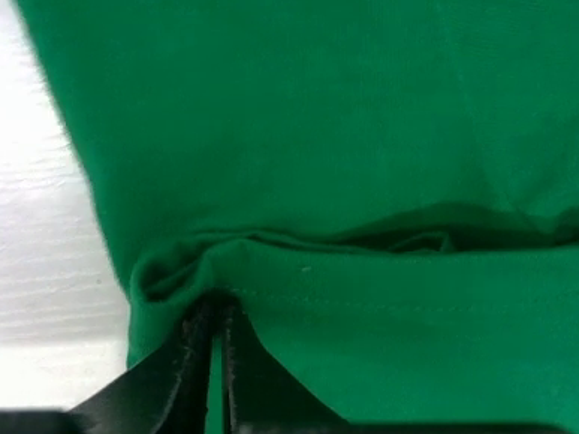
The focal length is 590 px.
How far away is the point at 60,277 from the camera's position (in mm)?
141

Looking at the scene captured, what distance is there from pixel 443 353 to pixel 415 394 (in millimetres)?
17

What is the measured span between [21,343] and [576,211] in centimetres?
14.1

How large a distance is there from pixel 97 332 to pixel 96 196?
4.2 cm

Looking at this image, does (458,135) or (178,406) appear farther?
(458,135)

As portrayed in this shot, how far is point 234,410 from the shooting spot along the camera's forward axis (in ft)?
0.27

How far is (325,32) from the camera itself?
0.380 feet

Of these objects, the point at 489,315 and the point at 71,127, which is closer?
the point at 71,127

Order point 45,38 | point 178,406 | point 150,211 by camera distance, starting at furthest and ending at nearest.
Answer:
point 150,211
point 45,38
point 178,406

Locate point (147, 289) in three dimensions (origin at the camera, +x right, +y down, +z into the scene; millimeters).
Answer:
(-35, 18, 139)

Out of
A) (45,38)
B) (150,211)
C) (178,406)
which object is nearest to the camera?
(178,406)

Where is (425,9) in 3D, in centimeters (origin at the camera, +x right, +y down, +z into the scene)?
(2.6, -3.9, 11.4)

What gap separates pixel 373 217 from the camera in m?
0.14

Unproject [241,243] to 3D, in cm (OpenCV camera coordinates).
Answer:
(-1.1, 0.6, 13.4)

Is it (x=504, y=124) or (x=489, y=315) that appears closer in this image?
(x=504, y=124)

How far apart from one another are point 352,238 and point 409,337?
33 millimetres

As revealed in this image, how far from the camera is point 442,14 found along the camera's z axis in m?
0.12

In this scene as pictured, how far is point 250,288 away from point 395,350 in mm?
44

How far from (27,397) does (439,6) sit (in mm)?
144

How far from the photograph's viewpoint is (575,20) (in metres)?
0.12

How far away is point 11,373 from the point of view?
153 millimetres

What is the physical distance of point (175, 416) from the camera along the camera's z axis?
0.08 meters

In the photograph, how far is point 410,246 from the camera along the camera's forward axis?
0.14 metres
